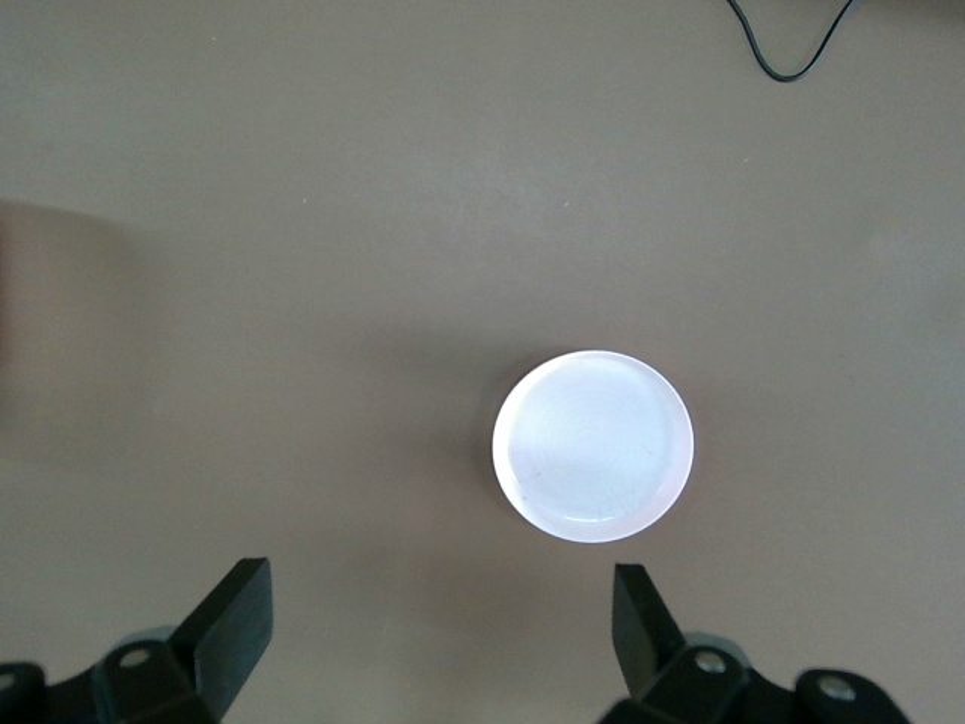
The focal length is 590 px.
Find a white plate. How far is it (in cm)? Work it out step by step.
Location: (594, 433)
Opposite edges: (493, 446), (692, 446)
Span in pixels = 692 - 493 = 199 px
True span ~ 18.5 cm
Depth = focal length * true span / span in pixels = 590 * 18.5 / 199 = 54.8 cm
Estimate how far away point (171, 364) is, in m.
0.575
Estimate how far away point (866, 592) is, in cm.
56.9
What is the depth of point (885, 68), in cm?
49.2
